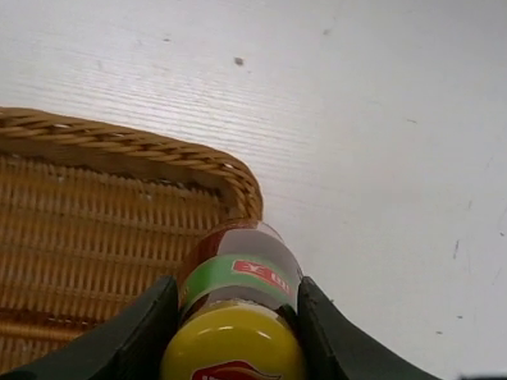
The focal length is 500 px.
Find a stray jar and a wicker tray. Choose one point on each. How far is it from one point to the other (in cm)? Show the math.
Stray jar: at (231, 371), depth: about 10.3 cm
Wicker tray: at (7, 227), depth: about 34.8 cm
Difference across the image: about 17.3 cm
Depth difference = 34.8 - 10.3 = 24.5 cm
Distance = sqrt(difference across the image^2 + depth difference^2) = sqrt(17.3^2 + 24.5^2) = 30.0 cm
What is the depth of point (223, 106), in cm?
37.7
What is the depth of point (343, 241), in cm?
39.2
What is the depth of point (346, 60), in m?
0.392
